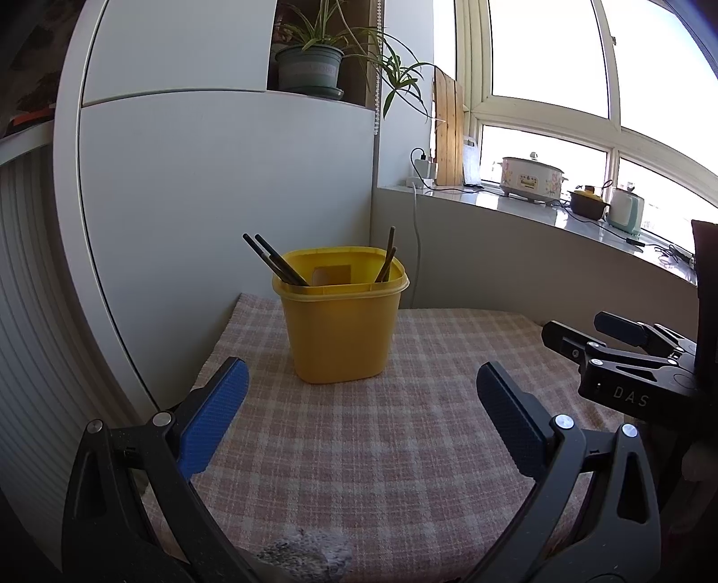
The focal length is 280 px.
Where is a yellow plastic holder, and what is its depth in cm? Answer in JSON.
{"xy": [342, 319], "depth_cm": 27.8}
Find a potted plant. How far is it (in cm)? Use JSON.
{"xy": [314, 67], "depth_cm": 42.4}
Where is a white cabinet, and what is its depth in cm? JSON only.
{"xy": [224, 179], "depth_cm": 37.5}
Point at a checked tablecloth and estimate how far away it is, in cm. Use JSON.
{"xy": [381, 439], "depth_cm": 25.6}
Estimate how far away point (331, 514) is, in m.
0.176
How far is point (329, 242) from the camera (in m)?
0.616
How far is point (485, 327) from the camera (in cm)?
45.1
